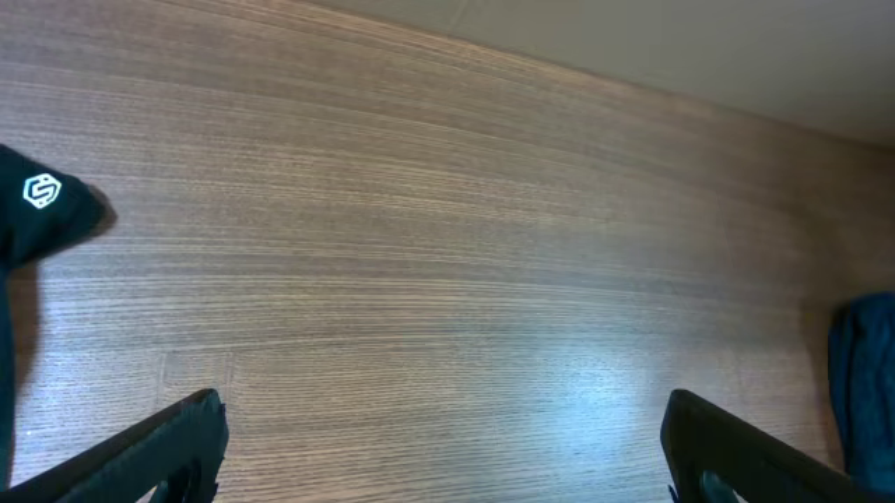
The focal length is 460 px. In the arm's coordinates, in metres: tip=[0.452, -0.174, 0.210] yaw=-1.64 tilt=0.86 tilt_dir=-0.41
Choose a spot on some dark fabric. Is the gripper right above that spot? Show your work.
Dark fabric: at (51, 210)
Going straight down, the gripper lands at: (322, 409)
Gap right in the picture ≈ -0.161 m
Gap up in the picture ≈ 0.104 m
Picture right, in the arm's axes = (cos(yaw), sin(yaw)) = (cos(-1.64), sin(-1.64)) = (-0.069, -0.998)
Picture up, in the arm's axes = (-sin(yaw), cos(yaw)) = (0.998, -0.069)
Move = gap right · picture right + gap up · picture up = -0.161 · (-0.069, -0.998) + 0.104 · (0.998, -0.069) = (0.115, 0.154) m
Goal = tip + move = (0.452, -0.174) + (0.115, 0.154) = (0.567, -0.020) m
Length of the move = √(0.115² + 0.154²) = 0.192 m
Lined up (within 0.02 m)? 0.192 ≥ 0.02, so no
